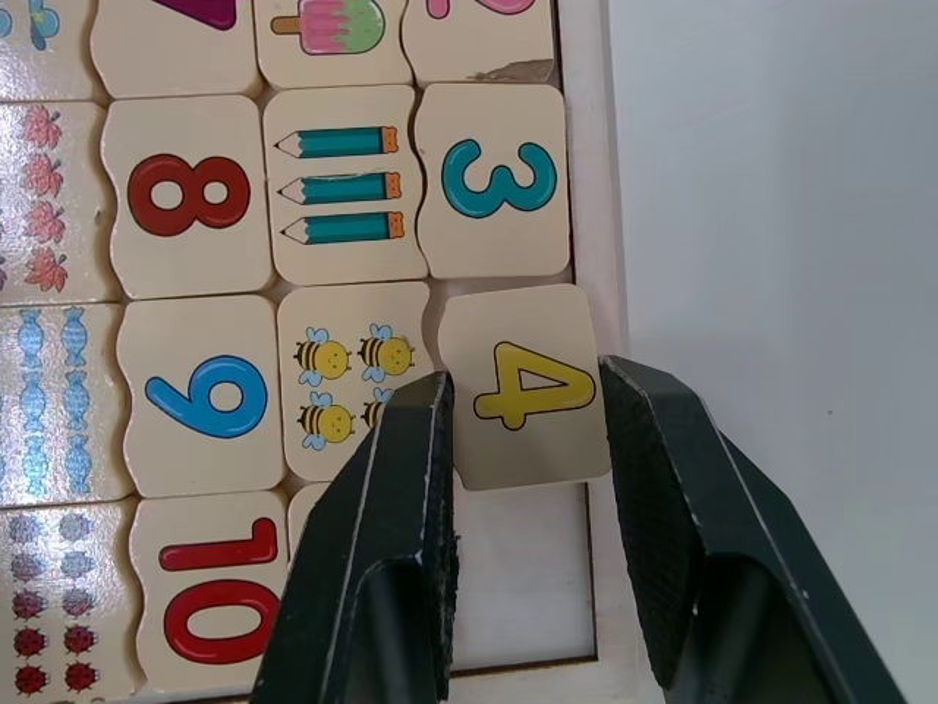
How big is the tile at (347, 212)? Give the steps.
Physical size ~ 3.5 cm
Edges: (339, 88), (352, 282)
Apparent size = sqrt((352 - 339)**2 + (282 - 88)**2) = 194 px
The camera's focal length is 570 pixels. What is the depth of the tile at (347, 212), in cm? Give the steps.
Depth = focal length * physical size / apparent size = 570 * 3.5 / 194 = 10.3 cm
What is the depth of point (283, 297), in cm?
10.4
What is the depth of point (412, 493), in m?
0.066
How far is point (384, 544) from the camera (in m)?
0.061
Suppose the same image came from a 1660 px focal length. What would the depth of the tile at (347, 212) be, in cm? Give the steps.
Depth = focal length * physical size / apparent size = 1660 * 3.5 / 194 = 29.9 cm
